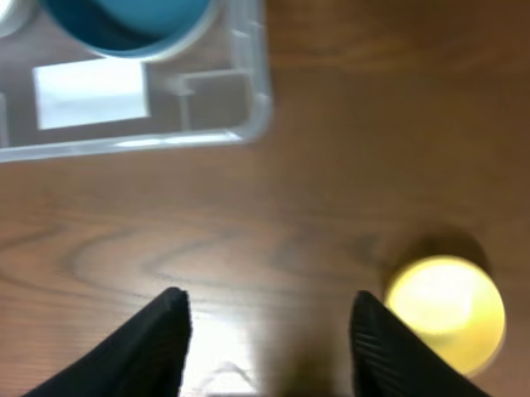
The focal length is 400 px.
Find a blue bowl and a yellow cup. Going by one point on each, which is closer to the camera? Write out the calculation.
Blue bowl: at (129, 6), depth ≈ 39.2 cm
Yellow cup: at (443, 298), depth ≈ 43.3 cm
Compare the depths: 39.2 < 43.3
Answer: blue bowl
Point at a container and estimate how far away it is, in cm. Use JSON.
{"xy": [13, 98], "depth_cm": 44.5}
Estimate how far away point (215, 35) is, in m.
0.436
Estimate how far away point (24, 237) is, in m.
0.447
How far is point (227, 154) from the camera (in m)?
0.441
